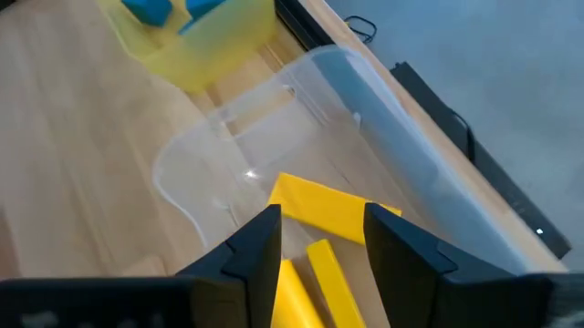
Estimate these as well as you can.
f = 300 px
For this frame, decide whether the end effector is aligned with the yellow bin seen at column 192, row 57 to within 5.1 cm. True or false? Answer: False.
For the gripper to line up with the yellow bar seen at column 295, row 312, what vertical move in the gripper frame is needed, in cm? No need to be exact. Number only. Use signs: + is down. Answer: +9
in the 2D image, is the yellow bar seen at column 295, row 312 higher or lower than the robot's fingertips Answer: Lower.
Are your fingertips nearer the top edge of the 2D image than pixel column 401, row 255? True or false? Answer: True.
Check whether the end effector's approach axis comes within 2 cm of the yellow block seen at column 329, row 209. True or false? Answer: False.
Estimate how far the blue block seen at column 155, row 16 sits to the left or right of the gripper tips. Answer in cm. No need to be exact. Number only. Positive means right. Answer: -16
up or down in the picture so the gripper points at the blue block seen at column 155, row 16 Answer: up
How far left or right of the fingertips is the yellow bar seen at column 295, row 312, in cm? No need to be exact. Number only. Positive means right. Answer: -1
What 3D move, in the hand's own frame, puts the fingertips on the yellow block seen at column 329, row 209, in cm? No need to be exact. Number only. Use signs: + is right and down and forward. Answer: [+1, +4, +8]
